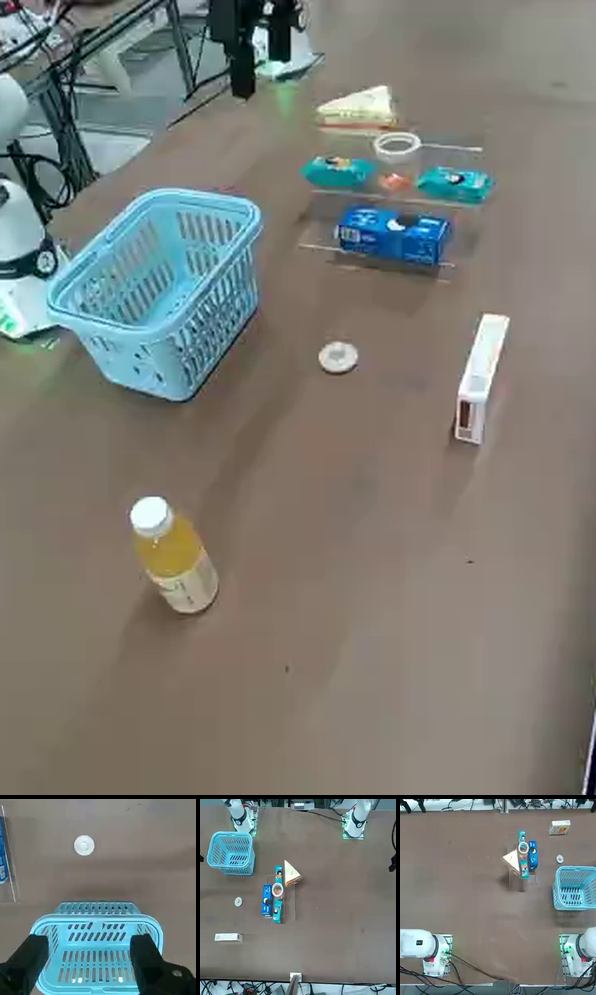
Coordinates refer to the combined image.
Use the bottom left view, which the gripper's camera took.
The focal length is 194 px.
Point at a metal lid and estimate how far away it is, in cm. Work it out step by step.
Location: (83, 845)
Endpoints: (74, 845), (94, 845)
Span in the image = 94 − 74 = 20 px
Actual span ≈ 6.0 cm
Distance from the camera = focal length × actual span ÷ span in the image = 194 × 6.0 ÷ 20 = 58.2 cm
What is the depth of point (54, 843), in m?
0.572
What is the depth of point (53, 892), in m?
0.613
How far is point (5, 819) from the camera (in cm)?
55.0
